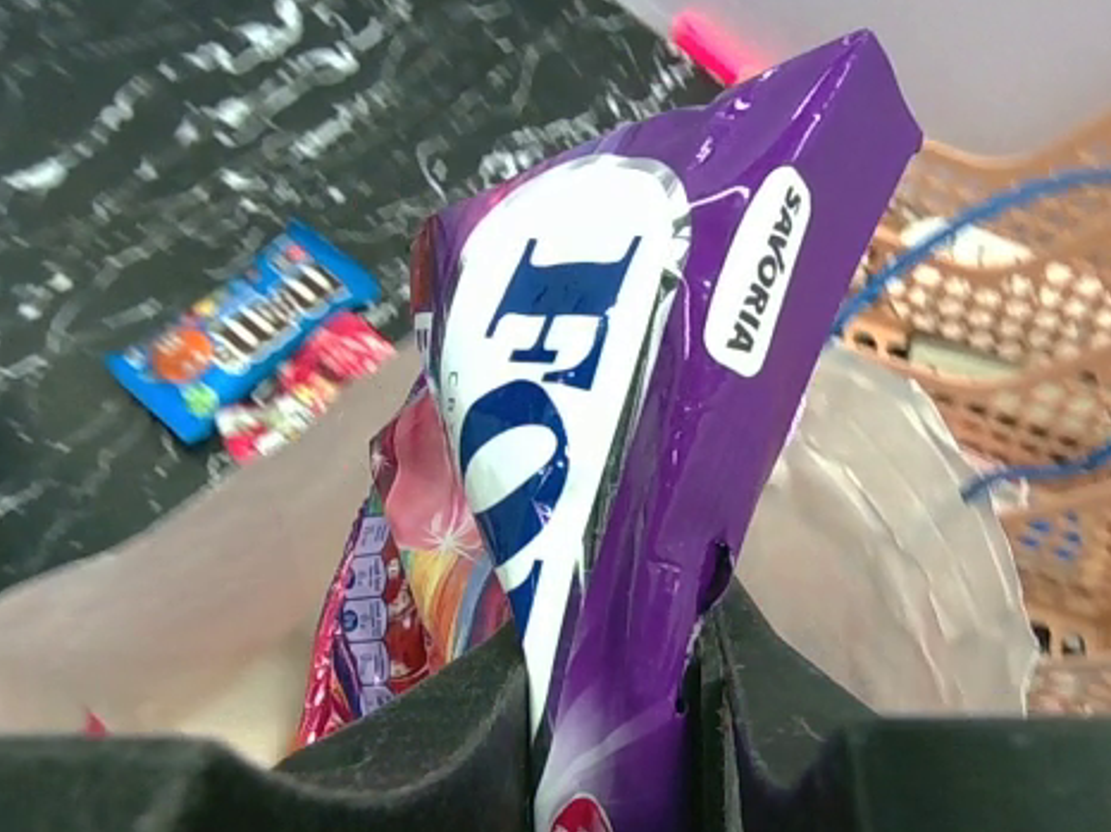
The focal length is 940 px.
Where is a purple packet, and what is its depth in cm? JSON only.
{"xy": [625, 308], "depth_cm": 10.1}
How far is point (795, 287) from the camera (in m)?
0.109
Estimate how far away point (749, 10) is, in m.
0.640
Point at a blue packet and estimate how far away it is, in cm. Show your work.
Location: (234, 334)
Endpoints: (147, 405), (337, 250)
Size in pixels = √((337 − 147)² + (405 − 250)²) = 245 px
Real size ≈ 13.1 cm
Depth = focal length × real size ÷ size in pixels = 940 × 13.1 ÷ 245 = 50.3 cm
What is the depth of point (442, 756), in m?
0.071
